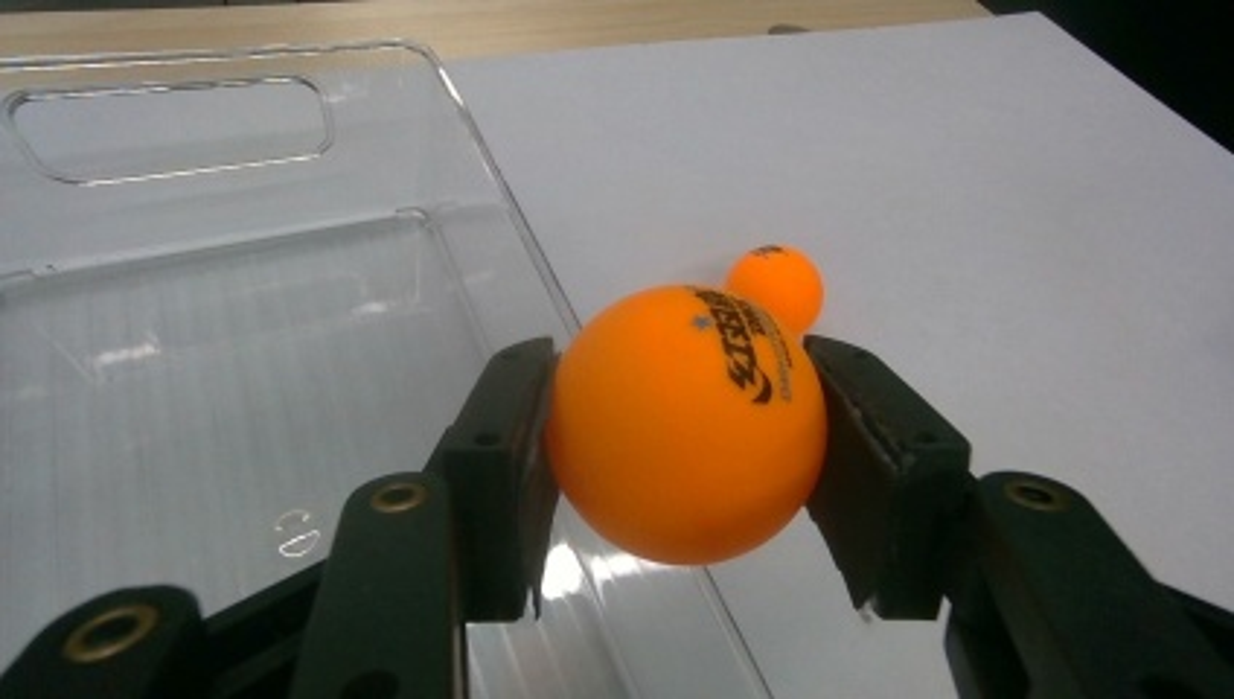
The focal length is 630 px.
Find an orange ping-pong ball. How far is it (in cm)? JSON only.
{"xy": [685, 423], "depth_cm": 6.7}
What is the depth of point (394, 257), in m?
0.256
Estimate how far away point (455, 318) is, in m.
0.245
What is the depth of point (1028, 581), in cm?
5.2
